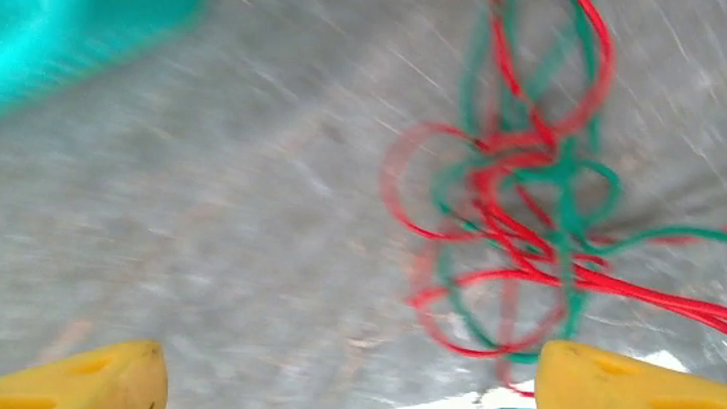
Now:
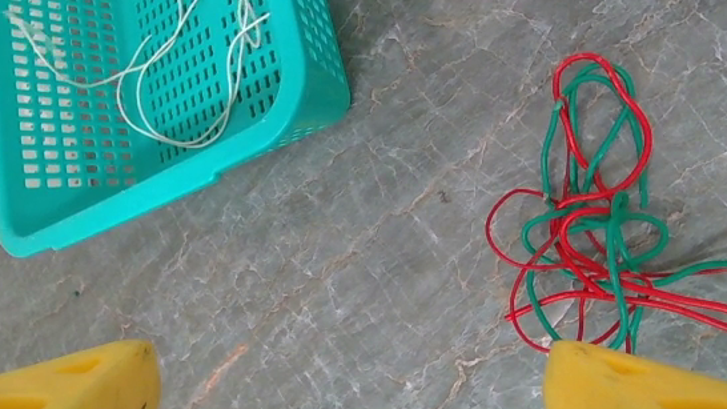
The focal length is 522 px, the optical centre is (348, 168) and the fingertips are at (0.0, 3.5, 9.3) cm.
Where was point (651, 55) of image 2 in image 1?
out of view
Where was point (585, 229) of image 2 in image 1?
[516, 183]
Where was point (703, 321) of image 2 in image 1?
[658, 305]
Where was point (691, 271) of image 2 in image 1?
[646, 238]
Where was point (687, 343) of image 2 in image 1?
[630, 322]
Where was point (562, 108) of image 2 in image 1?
[494, 14]
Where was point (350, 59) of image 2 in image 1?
out of view
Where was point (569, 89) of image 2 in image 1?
out of view
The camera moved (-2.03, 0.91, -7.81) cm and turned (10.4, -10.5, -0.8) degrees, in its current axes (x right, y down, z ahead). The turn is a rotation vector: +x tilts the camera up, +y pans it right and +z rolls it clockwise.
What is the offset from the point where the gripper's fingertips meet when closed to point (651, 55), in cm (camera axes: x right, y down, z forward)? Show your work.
Match in image 1: out of view, so can't triangulate
Depth ≈ 24.2 cm
Right of the camera ≈ 14.2 cm
Down from the camera ≈ -5.3 cm
From the fingertips = (right, down, depth) − fingertips = (14.2, -5.3, 24.2) − (0.0, 3.5, 9.3) = (14.2, -8.8, 14.9) cm
Between the fingers? no
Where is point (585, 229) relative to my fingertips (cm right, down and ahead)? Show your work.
Match in image 1: (516, 183)
Lens distortion: small
With the camera's turn undone = (516, 183) rotated by (-10.4, 10.5, 0.8) degrees = (634, 288)
Shift in y = 288 − 229 = 59 px
Pixels from centre = 288 − 168 = 120 px
Depth = (focal length × move down − pixels from centre × move ahead) / shift = (522 × 0.91 − 120 × (-7.81)) / 59 = (475.02 − (-937.2)) / 59 = 1412.22 / 59 = 23.9 cm
Right of the camera = (x − centre x) × depth / focal length = (585 − 348) × 23.9 / 522 = 10.9 cm
Down from the camera = (y − centre y) × depth / focal length = (229 − 168) × 23.9 / 522 = 2.8 cm
From the fingertips = (right, down, depth) − fingertips = (10.9, 2.8, 23.9) − (0.0, 3.5, 9.3) = (10.9, -0.7, 14.6) cm
Between the fingers? no
